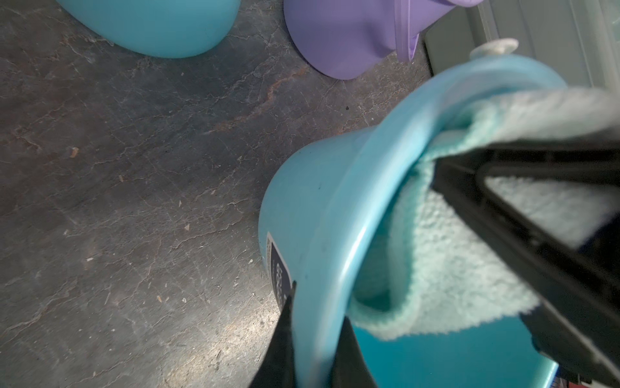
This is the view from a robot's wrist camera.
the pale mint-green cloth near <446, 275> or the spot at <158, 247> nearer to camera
The pale mint-green cloth near <446, 275> is nearer.
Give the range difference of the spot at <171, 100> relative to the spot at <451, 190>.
0.171 metres farther.
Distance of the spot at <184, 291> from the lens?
Around 0.219 metres.
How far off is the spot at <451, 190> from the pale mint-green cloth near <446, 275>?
0.024 metres
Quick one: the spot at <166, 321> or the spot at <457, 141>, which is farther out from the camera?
The more distant is the spot at <166, 321>.
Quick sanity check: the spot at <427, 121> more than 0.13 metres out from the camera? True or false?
False.
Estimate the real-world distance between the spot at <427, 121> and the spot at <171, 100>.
Roughly 0.262 metres.
